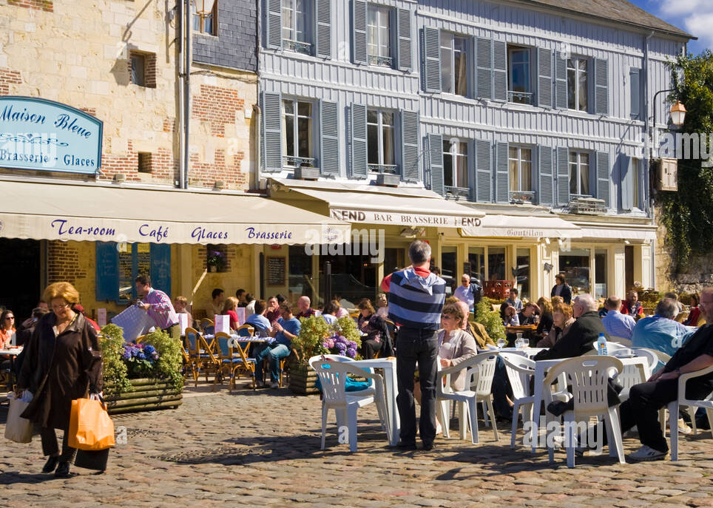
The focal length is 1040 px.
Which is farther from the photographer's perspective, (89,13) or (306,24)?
(306,24)

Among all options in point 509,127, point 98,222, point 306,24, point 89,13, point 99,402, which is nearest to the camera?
point 99,402

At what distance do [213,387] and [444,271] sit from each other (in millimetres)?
11475

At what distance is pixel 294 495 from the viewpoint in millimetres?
6824

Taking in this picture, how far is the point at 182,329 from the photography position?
1469cm

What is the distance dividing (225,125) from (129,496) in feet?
45.7

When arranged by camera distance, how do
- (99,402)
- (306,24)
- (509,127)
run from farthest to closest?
(509,127), (306,24), (99,402)

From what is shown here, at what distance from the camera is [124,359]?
1130cm

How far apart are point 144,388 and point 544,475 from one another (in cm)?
546

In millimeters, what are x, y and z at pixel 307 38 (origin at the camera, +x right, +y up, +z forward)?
(-1025, 4478, 21771)

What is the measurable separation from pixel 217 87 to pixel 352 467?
43.9 ft

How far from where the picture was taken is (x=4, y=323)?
13.5 meters

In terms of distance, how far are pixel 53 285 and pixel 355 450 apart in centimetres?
278

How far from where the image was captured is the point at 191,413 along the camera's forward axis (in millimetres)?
11403

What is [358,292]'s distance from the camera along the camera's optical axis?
70.4 ft

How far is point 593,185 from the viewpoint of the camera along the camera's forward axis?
28.3m

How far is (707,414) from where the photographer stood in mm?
8865

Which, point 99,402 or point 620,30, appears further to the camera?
point 620,30

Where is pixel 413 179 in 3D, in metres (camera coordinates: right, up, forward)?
(1.29, 1.68, 23.50)

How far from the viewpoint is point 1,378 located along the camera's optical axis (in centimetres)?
1364

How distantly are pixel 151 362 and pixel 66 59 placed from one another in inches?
320

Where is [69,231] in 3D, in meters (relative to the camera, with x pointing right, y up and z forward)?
(-4.01, 0.32, 14.49)
